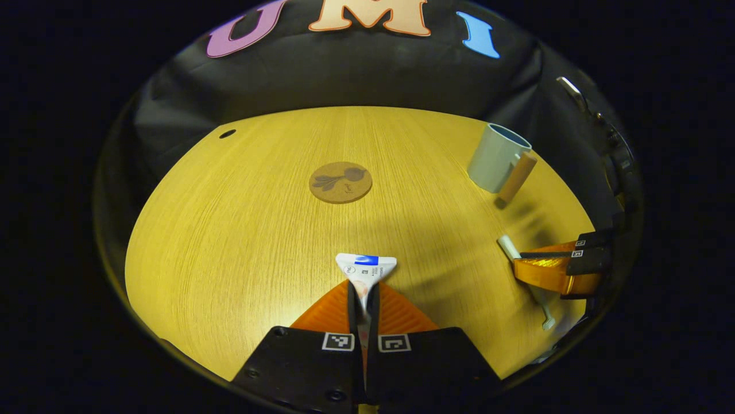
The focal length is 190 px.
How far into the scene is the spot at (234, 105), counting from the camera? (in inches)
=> Depth: 15.2 inches.
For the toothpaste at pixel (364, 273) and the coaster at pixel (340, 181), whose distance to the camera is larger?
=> The coaster is deeper.
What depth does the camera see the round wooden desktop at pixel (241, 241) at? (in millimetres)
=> 176 millimetres from the camera.
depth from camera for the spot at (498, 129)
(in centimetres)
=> I'd say 21.6 centimetres.
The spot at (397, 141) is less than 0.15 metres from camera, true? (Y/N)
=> N
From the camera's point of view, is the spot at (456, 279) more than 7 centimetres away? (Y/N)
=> Y
